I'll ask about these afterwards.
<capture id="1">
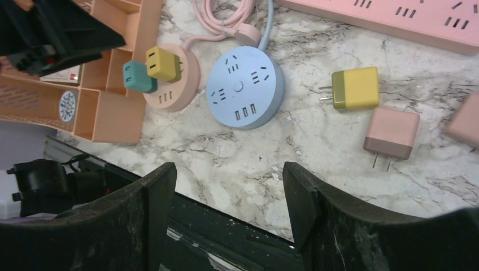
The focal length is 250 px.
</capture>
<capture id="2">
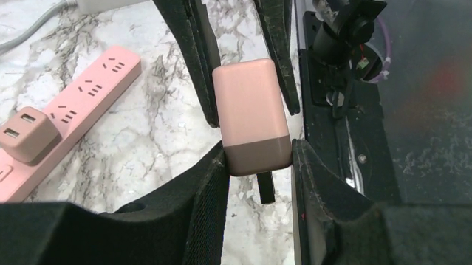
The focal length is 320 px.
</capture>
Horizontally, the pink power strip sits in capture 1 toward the right.
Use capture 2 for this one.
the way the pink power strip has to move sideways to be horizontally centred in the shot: right.
